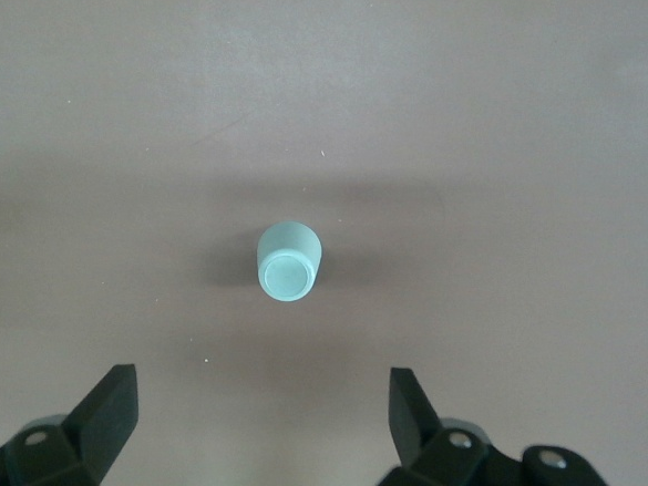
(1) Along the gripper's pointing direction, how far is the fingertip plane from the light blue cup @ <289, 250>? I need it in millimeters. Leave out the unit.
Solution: 264
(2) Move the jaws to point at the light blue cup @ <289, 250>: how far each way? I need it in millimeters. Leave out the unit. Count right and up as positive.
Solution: (7, 1)
